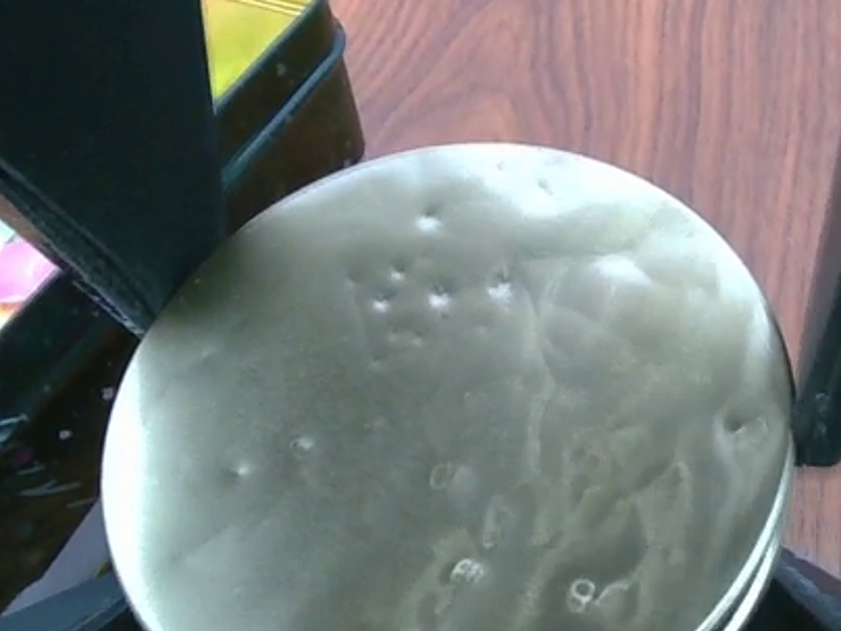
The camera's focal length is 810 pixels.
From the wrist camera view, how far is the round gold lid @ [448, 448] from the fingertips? about 61 mm
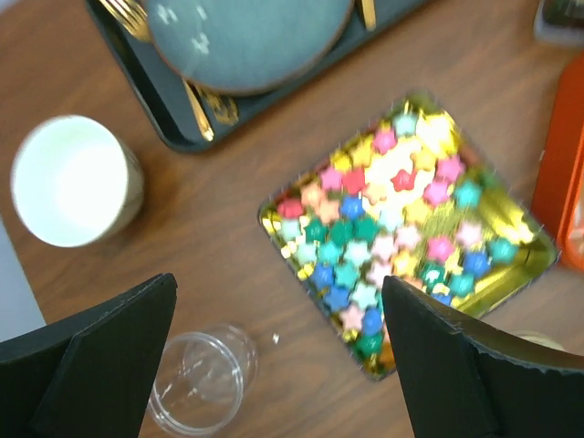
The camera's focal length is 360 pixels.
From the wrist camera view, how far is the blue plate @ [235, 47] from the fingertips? about 287 mm
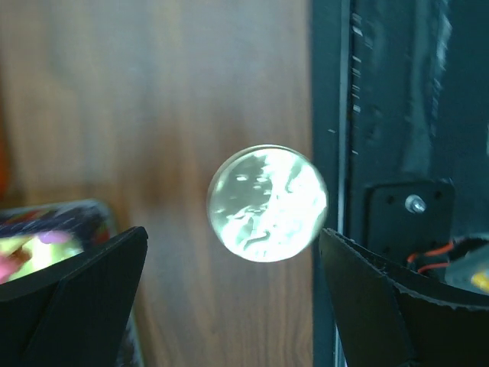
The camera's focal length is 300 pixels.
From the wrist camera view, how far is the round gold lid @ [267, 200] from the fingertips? about 63 mm
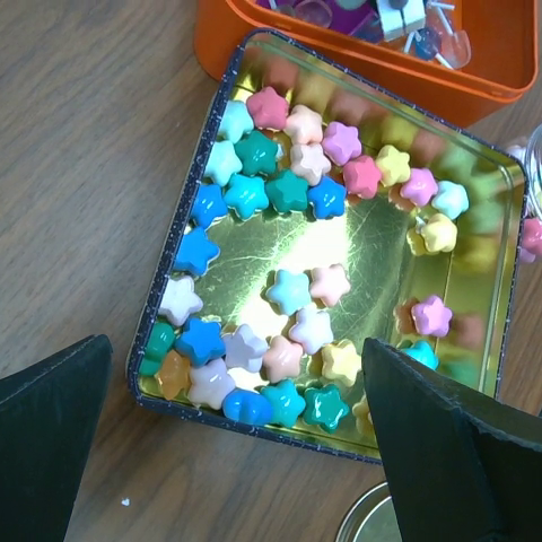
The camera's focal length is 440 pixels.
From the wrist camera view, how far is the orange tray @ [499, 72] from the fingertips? about 243 mm
